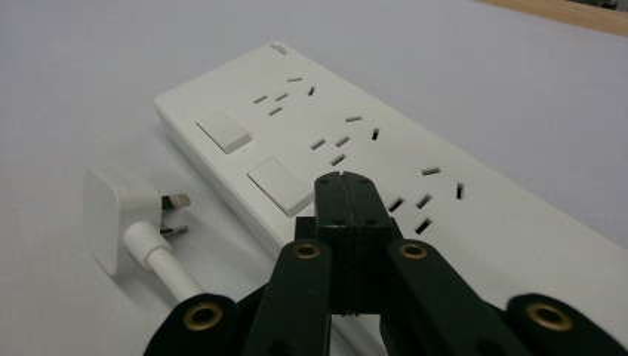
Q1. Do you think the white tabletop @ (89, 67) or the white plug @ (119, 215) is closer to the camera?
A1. It's the white plug.

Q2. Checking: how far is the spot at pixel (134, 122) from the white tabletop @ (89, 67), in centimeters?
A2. It comes to 8.2cm.

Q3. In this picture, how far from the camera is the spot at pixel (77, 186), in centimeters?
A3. The spot at pixel (77, 186) sits about 16.5cm away.

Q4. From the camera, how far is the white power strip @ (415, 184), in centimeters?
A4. About 12.7cm from the camera.

